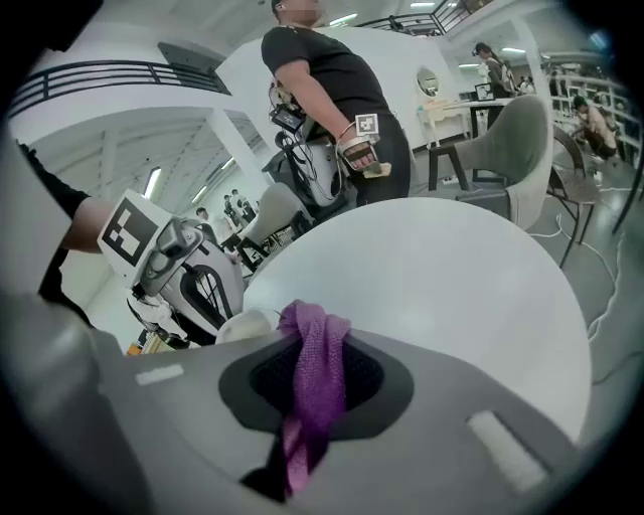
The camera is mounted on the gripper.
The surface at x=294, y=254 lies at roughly 34.2cm from the camera.
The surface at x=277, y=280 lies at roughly 31.8cm from the camera.
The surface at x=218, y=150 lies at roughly 358.9cm from the camera.
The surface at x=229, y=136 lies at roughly 189.6cm from the camera.
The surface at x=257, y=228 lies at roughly 102.8cm from the camera.
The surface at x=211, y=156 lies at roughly 360.1cm from the camera.
